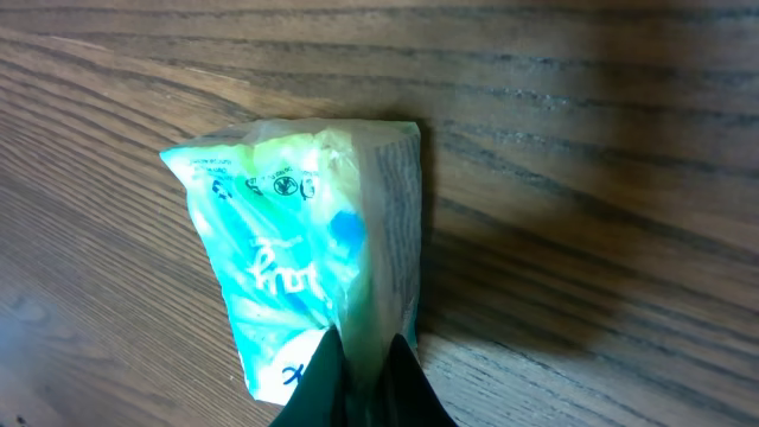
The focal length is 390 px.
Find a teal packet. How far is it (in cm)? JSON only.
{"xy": [304, 185], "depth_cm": 7.3}
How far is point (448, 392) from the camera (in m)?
0.106
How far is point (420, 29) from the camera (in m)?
0.076
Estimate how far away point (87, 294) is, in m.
0.196
